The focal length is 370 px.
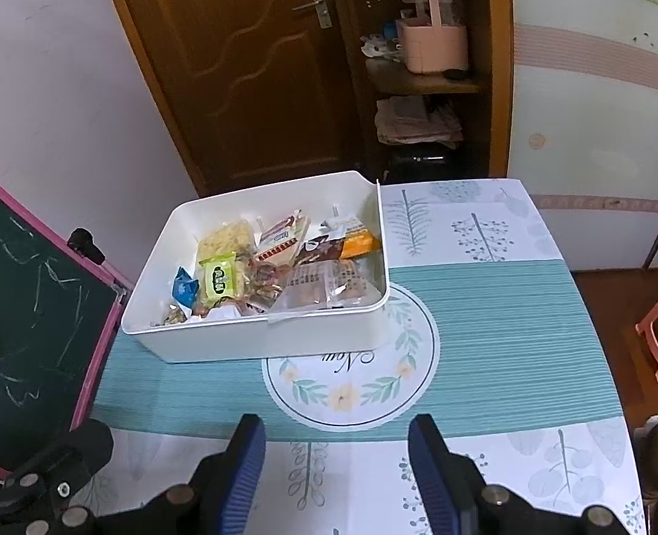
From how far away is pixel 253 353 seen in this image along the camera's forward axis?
1.338ft

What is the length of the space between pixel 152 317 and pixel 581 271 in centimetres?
142.6

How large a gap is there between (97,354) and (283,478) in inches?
22.60

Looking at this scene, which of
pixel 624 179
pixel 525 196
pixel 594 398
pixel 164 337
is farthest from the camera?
pixel 624 179

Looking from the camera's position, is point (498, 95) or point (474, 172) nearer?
point (498, 95)

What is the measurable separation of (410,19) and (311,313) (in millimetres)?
1079

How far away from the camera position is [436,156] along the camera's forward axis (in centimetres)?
118.5

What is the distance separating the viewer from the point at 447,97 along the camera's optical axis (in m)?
1.243

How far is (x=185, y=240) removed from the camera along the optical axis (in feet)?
1.815

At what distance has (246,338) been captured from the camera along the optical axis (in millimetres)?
380

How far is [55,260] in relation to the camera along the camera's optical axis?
64.3 cm

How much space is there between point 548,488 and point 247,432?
0.309 meters

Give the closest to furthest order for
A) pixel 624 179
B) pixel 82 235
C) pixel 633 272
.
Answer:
pixel 82 235, pixel 624 179, pixel 633 272

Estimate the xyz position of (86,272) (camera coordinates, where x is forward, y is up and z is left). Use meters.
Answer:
(0.706, 0.010, 0.542)

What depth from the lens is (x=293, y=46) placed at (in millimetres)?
1301

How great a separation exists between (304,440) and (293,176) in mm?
1553

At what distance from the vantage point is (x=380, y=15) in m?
1.167

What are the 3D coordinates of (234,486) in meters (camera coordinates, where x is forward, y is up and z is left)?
(0.073, -0.050, 0.023)

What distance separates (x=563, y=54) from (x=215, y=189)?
5.319ft

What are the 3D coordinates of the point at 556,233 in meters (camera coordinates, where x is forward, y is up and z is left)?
(1.088, 0.142, -0.765)

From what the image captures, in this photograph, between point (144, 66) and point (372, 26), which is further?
point (144, 66)

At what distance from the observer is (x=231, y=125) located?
5.141ft

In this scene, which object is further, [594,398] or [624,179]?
[624,179]
